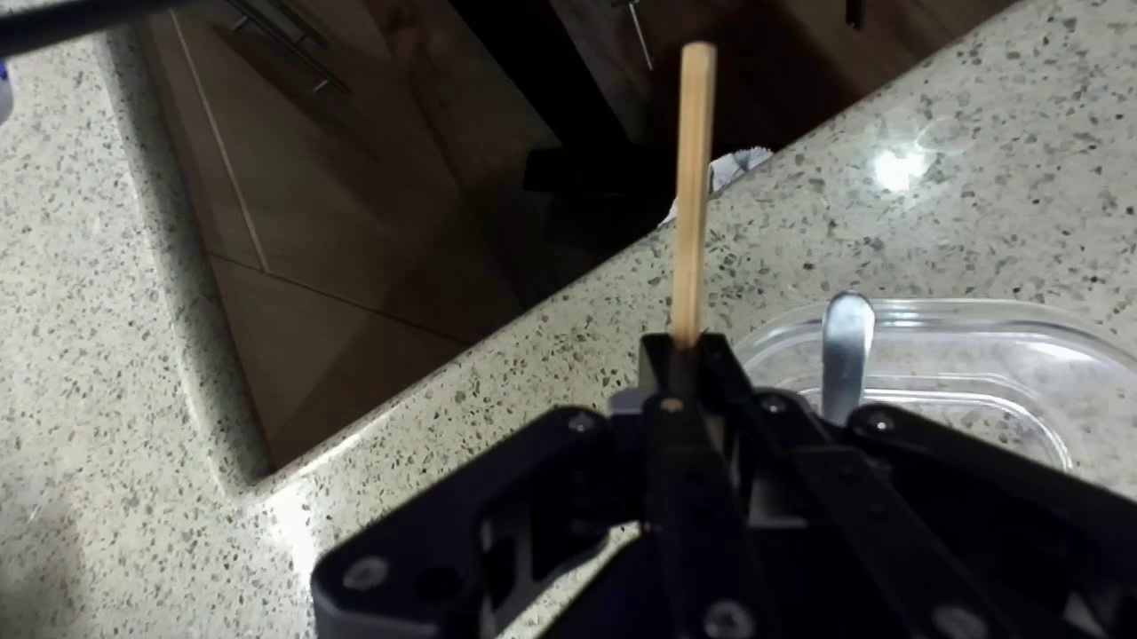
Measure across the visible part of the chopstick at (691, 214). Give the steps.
Actual size ≈ 7.1 cm
Edge pixels: (685, 347), (699, 41)
Apparent size = √((699 - 685)² + (347 - 41)²) = 306 px
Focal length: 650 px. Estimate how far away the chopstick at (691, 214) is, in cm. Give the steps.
Distance from the camera = focal length · actual size / apparent size = 650 · 7.1 / 306 = 15.1 cm
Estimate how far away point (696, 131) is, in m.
0.15
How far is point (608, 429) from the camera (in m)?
0.12
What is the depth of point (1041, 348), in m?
0.23
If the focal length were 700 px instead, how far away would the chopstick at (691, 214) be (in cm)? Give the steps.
Distance from the camera = focal length · actual size / apparent size = 700 · 7.1 / 306 = 16.2 cm
